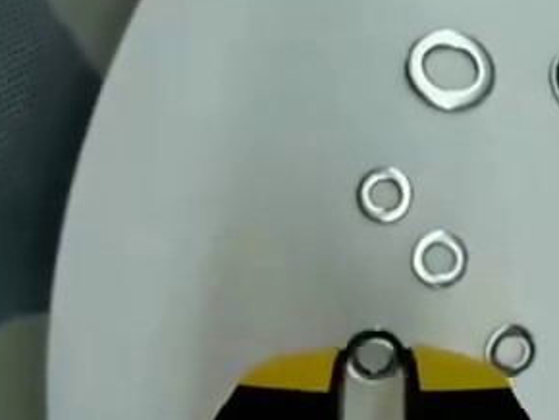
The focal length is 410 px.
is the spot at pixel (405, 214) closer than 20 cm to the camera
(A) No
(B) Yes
(B) Yes
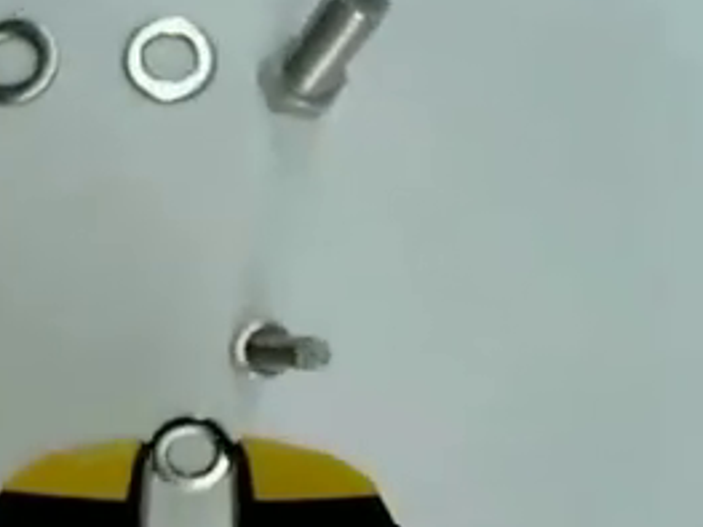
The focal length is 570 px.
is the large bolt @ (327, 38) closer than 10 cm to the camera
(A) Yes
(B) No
(B) No
